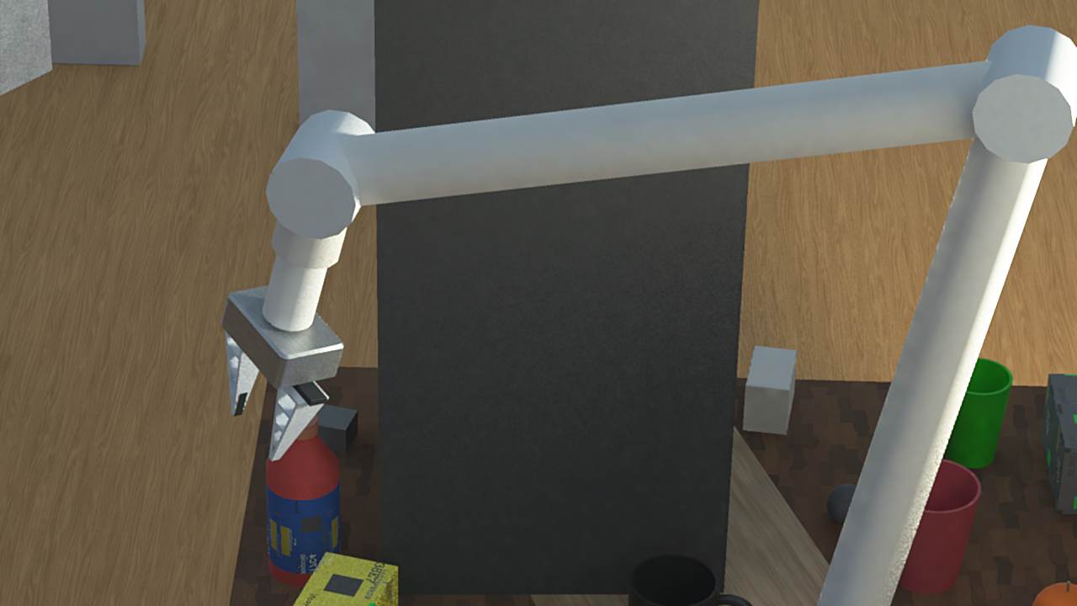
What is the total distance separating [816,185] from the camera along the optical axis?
488.4cm

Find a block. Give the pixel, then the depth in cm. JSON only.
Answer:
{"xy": [770, 390], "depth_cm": 320.1}

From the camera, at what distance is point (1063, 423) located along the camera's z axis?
10.220 ft

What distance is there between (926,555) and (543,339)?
1.386 ft

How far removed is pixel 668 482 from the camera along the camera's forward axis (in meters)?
2.94

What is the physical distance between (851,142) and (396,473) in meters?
0.73

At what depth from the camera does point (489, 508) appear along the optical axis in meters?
2.95

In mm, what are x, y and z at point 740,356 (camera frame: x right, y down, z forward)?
(278, 73, 4485)

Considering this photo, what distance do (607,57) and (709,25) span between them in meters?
0.09

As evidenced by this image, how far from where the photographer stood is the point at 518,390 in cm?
288.0

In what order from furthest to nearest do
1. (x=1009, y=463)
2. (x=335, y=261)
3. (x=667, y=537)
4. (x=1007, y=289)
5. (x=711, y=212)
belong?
(x=1007, y=289), (x=1009, y=463), (x=667, y=537), (x=711, y=212), (x=335, y=261)

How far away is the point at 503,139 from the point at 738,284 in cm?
47.0

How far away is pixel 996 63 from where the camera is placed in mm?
2295

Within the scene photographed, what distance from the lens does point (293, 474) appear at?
2.94 metres

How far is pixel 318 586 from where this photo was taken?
113.42 inches

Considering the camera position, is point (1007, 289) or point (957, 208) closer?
point (957, 208)

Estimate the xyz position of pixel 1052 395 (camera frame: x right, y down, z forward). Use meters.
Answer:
(0.497, 0.089, 3.165)
